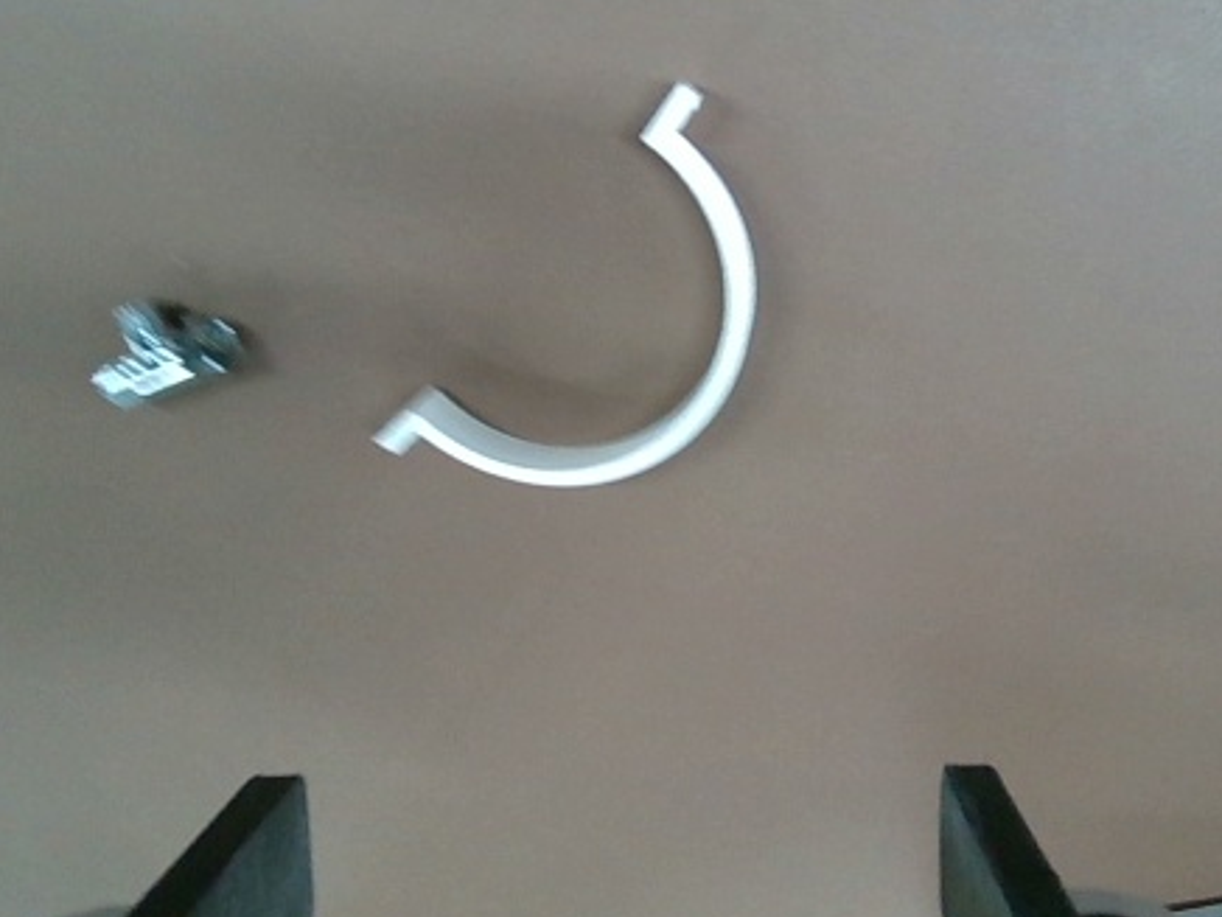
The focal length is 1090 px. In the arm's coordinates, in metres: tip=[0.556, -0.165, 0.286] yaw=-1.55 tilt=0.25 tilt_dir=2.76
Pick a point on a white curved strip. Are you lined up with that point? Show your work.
White curved strip: pixel (438, 422)
Where the gripper would land: (740, 320)
Gap right in the image ≈ -0.128 m
Gap up in the image ≈ -0.044 m
Image right, in the arm's axes = (cos(yaw), sin(yaw)) = (cos(-1.55), sin(-1.55)) = (0.021, -1.000)
Image up, in the arm's axes = (-sin(yaw), cos(yaw)) = (1.000, 0.021)
Move = gap right · image right + gap up · image up = -0.128 · (0.021, -1.000) + (-0.044) · (1.000, 0.021) = (-0.047, 0.127) m
Target = tip + move = (0.556, -0.165) + (-0.047, 0.127) = (0.509, -0.038) m
Distance to move = √((-0.047)² + 0.127²) = 0.135 m
Lined up (within 0.02 m)? 0.135 ≥ 0.02, so no
